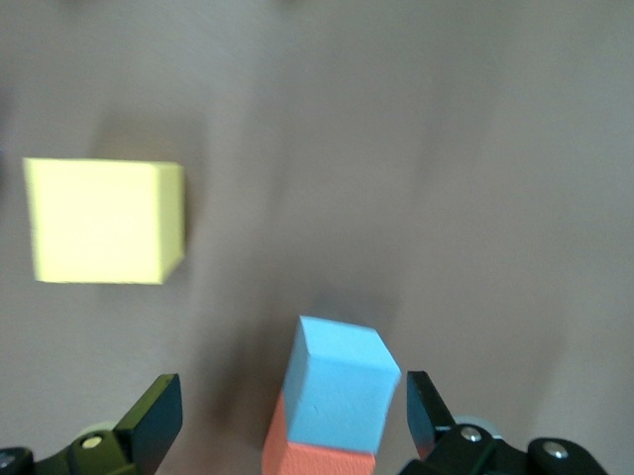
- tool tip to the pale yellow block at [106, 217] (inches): 5.0
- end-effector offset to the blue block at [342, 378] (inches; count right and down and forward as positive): (1.0, 1.2, 2.3)
